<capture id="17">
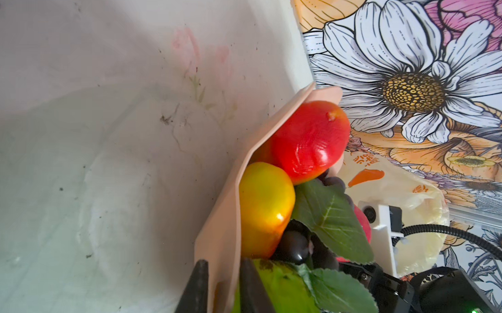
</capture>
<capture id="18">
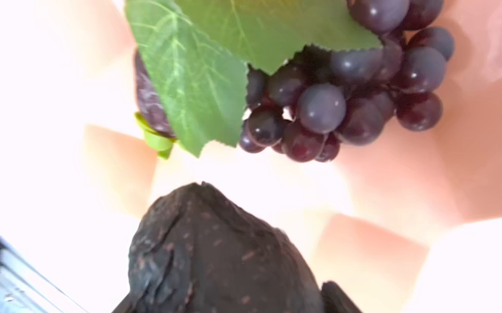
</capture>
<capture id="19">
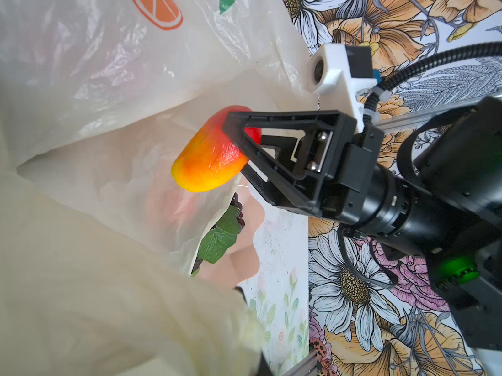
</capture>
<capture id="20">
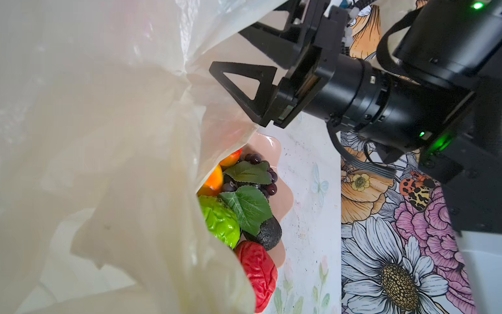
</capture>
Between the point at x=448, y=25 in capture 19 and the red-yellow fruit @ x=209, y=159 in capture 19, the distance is sixty-four centimetres.
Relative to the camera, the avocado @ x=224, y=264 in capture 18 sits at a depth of seven centimetres.
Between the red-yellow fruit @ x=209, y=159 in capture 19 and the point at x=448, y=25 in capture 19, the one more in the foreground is the red-yellow fruit @ x=209, y=159 in capture 19.
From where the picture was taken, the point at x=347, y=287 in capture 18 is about fifteen centimetres away.
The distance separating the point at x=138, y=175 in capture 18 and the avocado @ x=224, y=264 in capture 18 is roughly twelve centimetres.
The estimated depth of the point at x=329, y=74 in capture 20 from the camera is sixteen centimetres.
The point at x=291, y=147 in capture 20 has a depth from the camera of fifty-eight centimetres.
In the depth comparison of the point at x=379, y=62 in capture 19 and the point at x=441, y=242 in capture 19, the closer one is the point at x=441, y=242 in capture 19.
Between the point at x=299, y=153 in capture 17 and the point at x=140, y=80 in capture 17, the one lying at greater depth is the point at x=299, y=153 in capture 17.
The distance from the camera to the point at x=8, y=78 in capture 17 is seven centimetres.
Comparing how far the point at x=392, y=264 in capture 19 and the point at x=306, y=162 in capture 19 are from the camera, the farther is the point at x=392, y=264 in capture 19.
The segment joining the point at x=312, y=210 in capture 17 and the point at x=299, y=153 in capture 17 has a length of five centimetres.
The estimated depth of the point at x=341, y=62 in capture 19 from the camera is eighteen centimetres.
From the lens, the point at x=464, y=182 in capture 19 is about sixteen centimetres away.
